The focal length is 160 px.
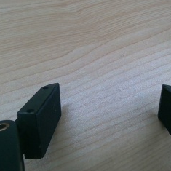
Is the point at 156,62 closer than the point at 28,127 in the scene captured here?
No

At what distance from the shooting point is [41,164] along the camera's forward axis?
97mm

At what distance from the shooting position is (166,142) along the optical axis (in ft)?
0.321

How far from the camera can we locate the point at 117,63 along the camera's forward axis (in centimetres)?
12.9

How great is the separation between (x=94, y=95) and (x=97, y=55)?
0.037 meters

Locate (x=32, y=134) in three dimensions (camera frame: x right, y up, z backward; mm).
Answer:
(-22, -21, -68)

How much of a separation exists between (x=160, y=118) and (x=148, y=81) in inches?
1.20

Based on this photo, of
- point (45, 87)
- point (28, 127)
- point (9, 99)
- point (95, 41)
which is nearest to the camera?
point (28, 127)

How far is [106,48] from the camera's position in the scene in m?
0.138

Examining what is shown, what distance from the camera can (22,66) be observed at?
13.2 centimetres

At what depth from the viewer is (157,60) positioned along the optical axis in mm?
129

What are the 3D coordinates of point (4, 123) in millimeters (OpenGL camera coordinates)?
(-34, -16, -68)

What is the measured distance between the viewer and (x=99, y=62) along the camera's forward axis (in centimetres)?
13.1

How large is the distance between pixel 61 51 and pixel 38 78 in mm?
31

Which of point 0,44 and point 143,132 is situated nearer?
point 143,132

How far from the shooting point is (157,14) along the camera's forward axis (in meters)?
0.157

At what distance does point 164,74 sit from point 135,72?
0.023 meters

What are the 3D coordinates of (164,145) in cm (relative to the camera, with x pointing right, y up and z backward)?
(5.1, -3.8, -9.7)

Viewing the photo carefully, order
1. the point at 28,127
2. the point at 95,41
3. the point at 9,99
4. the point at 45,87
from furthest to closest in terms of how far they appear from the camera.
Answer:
the point at 95,41 > the point at 9,99 > the point at 45,87 > the point at 28,127

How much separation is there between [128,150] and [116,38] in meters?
0.096

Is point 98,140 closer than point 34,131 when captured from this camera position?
No

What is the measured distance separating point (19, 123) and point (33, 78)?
0.210 feet

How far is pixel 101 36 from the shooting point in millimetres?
145
